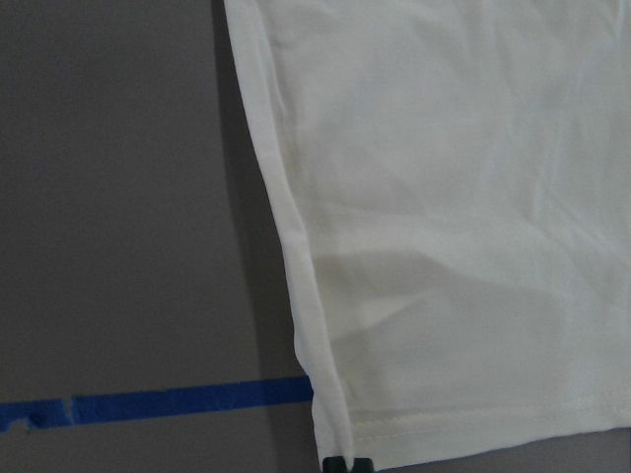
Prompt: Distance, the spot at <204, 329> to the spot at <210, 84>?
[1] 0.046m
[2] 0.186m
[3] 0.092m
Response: [3] 0.092m

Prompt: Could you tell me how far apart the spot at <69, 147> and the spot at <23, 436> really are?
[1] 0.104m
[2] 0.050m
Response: [1] 0.104m

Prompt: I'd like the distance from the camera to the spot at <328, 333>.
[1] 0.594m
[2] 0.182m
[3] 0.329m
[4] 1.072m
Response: [2] 0.182m

